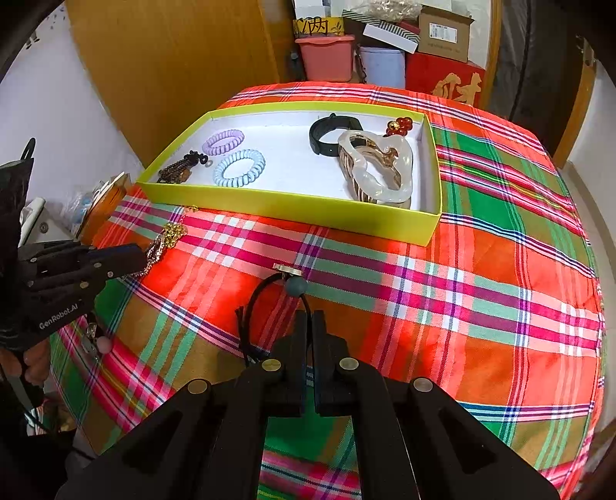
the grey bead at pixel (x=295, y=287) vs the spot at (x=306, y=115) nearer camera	The grey bead at pixel (x=295, y=287).
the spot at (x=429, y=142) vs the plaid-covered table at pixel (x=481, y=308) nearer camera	The plaid-covered table at pixel (x=481, y=308).
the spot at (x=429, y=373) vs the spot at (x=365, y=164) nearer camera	The spot at (x=429, y=373).
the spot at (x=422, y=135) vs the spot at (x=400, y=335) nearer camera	The spot at (x=400, y=335).
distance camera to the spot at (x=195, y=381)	7cm.
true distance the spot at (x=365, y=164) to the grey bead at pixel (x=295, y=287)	9cm.
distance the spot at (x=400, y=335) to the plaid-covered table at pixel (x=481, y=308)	6cm.
